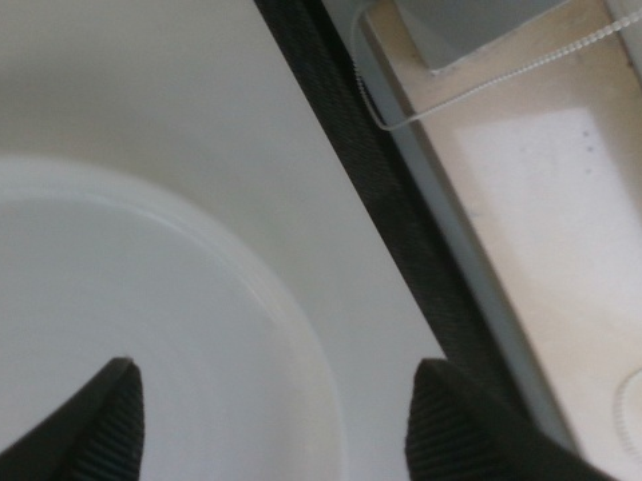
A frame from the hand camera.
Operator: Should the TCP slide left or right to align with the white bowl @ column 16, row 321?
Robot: left
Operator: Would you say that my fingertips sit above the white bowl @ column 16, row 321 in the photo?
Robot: no
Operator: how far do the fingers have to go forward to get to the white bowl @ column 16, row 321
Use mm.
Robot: 71 millimeters
